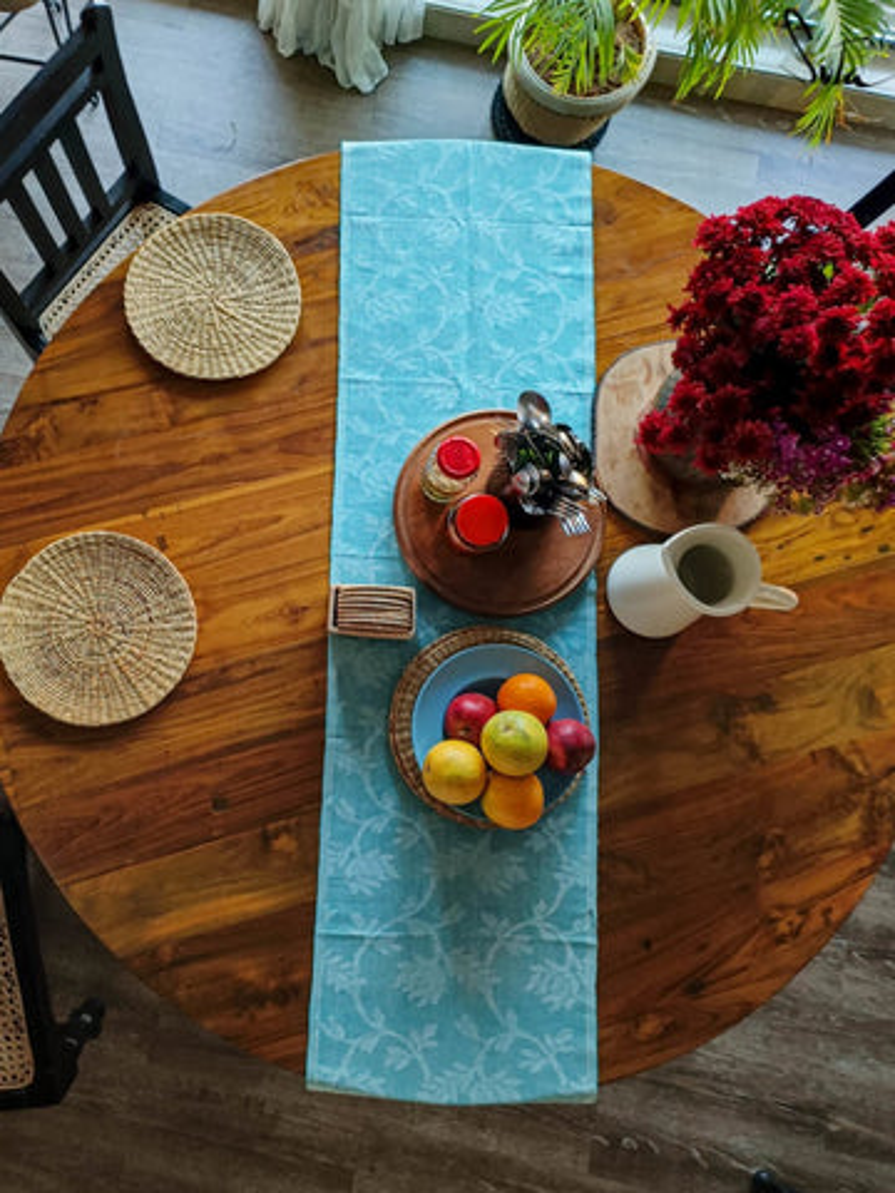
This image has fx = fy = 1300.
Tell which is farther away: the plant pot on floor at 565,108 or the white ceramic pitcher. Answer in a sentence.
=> The farther one is the plant pot on floor.
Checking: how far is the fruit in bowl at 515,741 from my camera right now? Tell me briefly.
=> 1.50 meters, roughly.
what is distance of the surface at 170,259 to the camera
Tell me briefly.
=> 1.75 meters from the camera.
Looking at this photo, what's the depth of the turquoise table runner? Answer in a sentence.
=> The depth is 1.60 meters.
